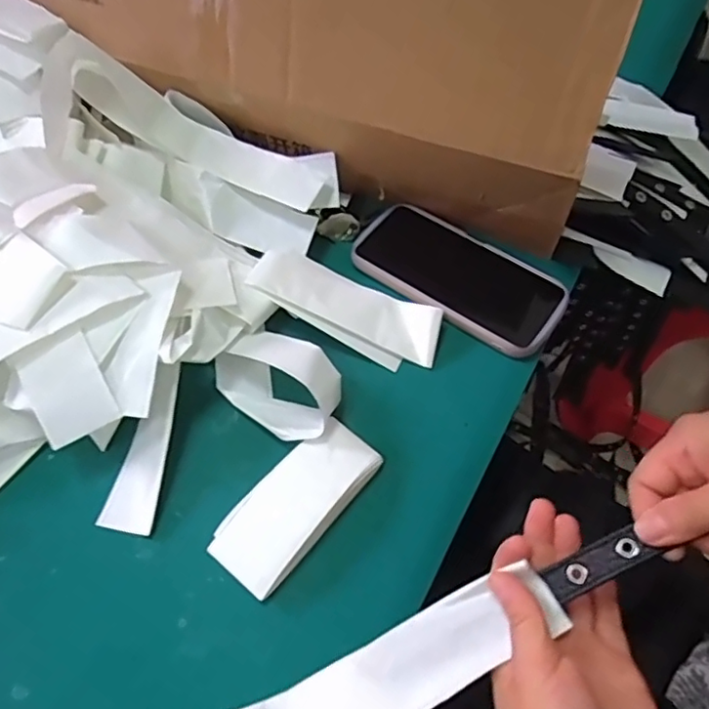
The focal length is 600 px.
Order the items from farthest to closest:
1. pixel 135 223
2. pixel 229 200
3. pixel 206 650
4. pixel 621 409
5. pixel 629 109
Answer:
1. pixel 621 409
2. pixel 629 109
3. pixel 229 200
4. pixel 135 223
5. pixel 206 650

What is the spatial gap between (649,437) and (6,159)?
106.9cm

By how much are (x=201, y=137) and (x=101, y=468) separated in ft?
0.93

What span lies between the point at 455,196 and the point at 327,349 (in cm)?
16.6

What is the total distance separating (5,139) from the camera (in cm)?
45.2

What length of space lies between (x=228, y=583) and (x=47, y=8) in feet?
1.59

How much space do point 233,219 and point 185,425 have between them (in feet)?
0.56

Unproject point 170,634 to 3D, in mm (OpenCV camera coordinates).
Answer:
(-107, 163, 351)

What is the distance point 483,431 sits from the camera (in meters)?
0.42

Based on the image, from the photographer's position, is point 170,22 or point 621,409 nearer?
point 170,22

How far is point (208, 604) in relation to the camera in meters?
0.36

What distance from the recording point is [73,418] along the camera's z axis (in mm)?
378

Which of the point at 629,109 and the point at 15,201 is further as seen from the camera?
the point at 629,109

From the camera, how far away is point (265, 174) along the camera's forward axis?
19.49 inches

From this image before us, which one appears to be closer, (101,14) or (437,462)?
(437,462)

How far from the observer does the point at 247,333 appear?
448mm

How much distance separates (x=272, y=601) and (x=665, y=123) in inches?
23.27

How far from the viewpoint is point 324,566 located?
1.212ft

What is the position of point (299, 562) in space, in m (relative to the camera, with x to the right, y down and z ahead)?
(-0.034, 0.127, 0.370)

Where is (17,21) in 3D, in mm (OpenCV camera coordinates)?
(-268, -264, 480)

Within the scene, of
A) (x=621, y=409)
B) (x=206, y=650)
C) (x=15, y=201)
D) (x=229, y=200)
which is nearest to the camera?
(x=206, y=650)

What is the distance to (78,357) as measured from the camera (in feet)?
1.26

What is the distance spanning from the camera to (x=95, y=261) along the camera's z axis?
1.310ft
